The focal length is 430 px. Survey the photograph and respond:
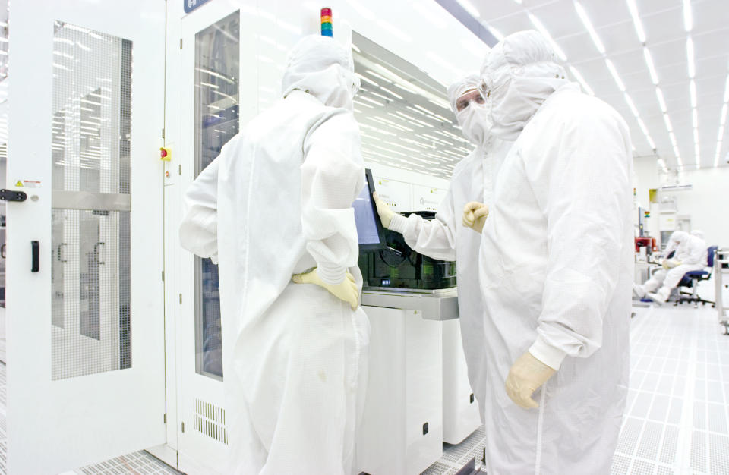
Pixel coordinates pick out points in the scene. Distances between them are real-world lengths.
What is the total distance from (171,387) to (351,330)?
4.92 feet

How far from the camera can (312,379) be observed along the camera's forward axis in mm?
1094

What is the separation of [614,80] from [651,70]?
0.49m

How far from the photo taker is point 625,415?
2.79 m

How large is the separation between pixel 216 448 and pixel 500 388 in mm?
1493

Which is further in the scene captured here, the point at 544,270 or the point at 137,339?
the point at 137,339

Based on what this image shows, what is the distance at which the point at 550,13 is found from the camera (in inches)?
192

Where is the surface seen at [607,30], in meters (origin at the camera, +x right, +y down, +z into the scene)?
(2.97, -2.53, 5.24)

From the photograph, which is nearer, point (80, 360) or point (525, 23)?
point (80, 360)

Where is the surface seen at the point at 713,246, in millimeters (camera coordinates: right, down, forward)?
(6661, 181, 8180)

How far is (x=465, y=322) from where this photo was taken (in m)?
1.62

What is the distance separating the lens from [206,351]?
6.95ft

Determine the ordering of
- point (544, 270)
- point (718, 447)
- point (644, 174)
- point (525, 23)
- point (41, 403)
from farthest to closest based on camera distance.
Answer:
point (644, 174), point (525, 23), point (718, 447), point (41, 403), point (544, 270)

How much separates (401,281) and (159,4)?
195cm

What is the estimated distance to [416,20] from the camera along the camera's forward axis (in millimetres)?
2797

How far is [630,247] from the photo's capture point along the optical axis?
1052 mm

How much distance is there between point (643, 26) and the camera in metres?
5.12

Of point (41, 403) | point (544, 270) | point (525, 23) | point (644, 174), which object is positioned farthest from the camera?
point (644, 174)

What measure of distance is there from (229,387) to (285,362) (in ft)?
0.79

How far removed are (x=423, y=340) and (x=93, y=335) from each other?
1.61 metres

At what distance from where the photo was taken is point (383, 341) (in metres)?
1.96

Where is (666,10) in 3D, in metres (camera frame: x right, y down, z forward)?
(3.35, -2.53, 4.76)
